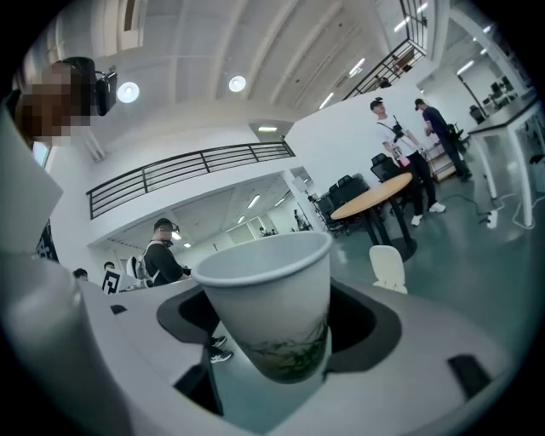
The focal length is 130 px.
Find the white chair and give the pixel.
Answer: x=388, y=265
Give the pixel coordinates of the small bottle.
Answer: There isn't a small bottle in this view.
